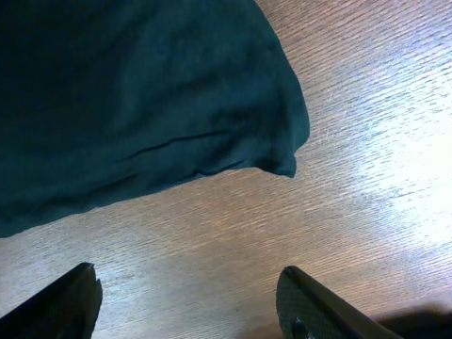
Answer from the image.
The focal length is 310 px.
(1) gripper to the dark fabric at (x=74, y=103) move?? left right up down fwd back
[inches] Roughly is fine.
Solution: left 3, up 1 and forward 5
